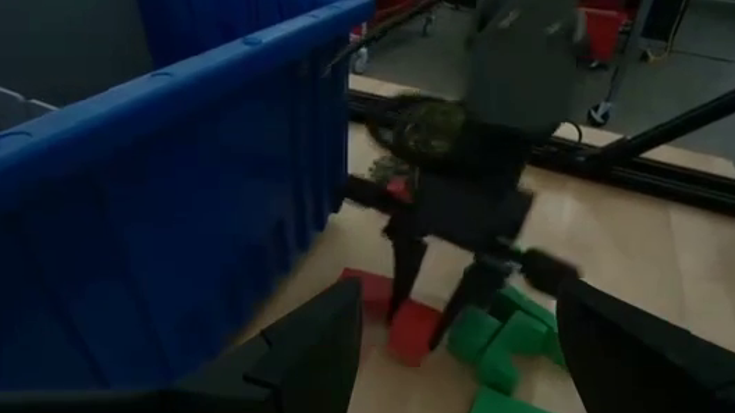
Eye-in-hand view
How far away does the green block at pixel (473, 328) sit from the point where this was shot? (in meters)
0.347m.
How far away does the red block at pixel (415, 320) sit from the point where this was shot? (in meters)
0.336m.
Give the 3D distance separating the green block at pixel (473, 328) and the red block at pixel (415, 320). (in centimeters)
4.7cm.
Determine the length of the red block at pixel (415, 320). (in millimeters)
46mm.
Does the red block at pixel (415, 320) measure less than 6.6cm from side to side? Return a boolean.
True
